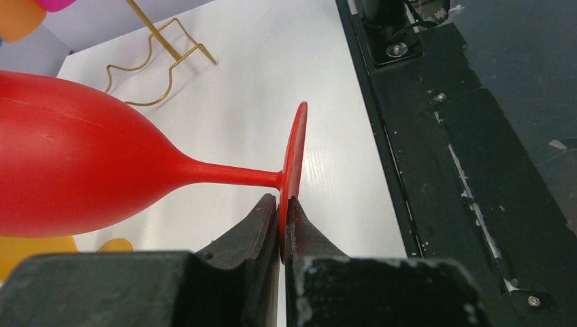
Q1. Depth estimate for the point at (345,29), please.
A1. Roughly 499 millimetres

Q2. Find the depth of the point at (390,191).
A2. Roughly 343 millimetres

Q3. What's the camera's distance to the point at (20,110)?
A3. Roughly 109 millimetres

